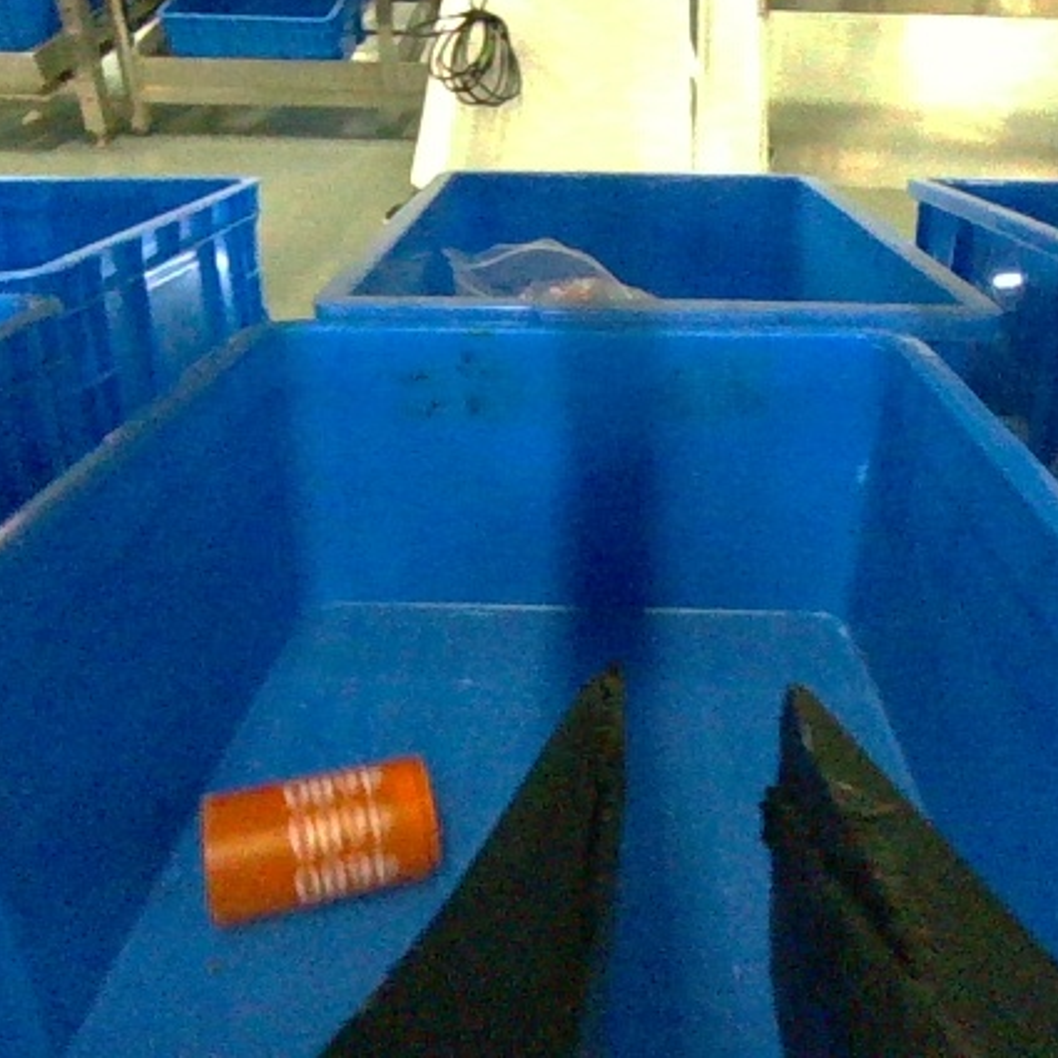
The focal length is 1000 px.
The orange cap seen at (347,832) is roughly 44 mm across.
